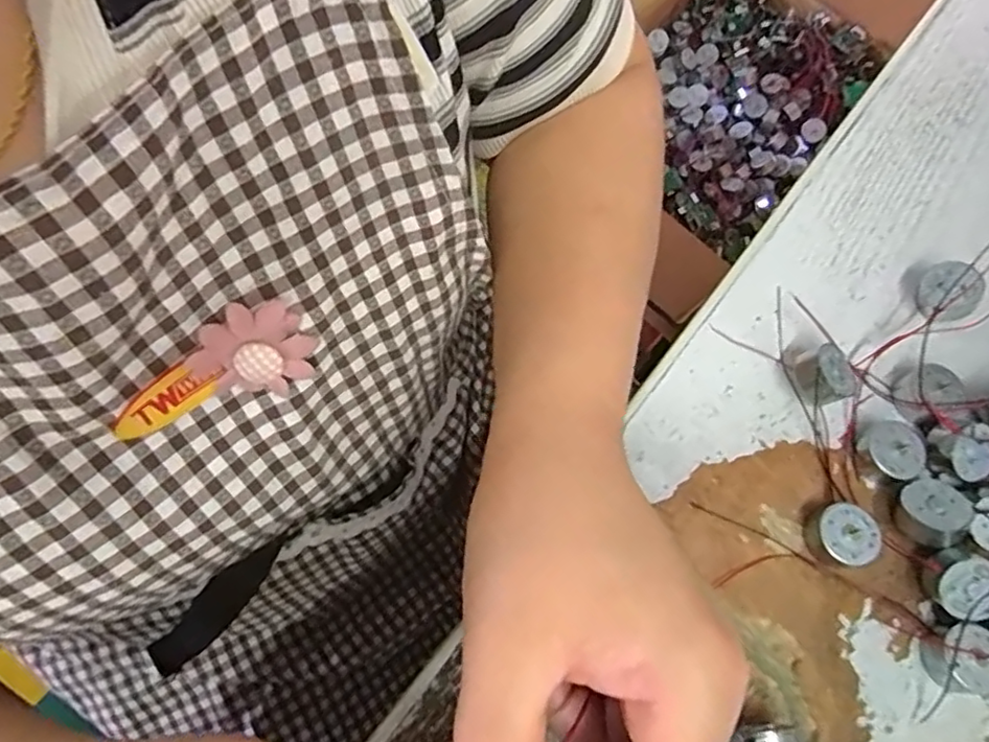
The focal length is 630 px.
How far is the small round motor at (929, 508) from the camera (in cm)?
24.7
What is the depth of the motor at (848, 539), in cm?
24.7
